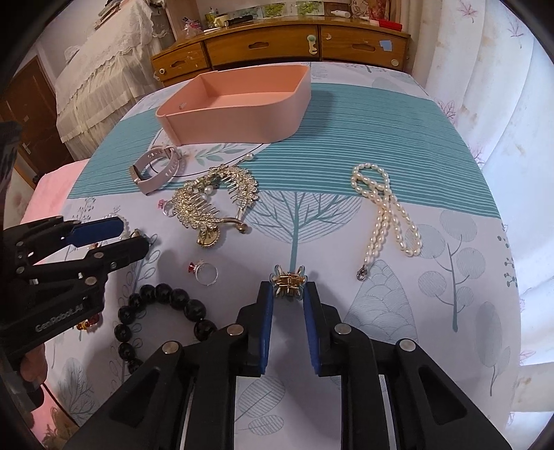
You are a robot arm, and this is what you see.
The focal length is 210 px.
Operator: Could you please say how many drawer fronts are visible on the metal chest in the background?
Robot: The chest in the background is made of wood, not metal, and three drawer fronts are visible.
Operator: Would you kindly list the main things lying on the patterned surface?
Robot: Pink bin, pearl strand, black beads, leafy gold ornament, rings
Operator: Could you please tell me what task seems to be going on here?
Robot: Picking up small jewellery pieces
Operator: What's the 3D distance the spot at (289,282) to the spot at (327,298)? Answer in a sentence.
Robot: The 3D distance between the spot at (289,282) and the spot at (327,298) comes to 0.031 m.
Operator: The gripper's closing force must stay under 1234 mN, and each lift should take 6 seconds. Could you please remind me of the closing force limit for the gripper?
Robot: The closing force must stay under 1234 mN.
